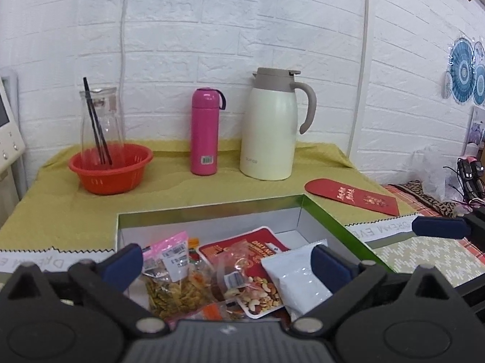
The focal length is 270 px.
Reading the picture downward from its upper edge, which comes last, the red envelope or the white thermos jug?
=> The red envelope
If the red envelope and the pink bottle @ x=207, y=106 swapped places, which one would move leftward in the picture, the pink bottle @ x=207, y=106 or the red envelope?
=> The red envelope
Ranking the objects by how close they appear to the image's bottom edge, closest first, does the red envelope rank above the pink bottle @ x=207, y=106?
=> Yes
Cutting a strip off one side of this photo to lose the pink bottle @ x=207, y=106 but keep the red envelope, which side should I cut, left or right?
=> Left
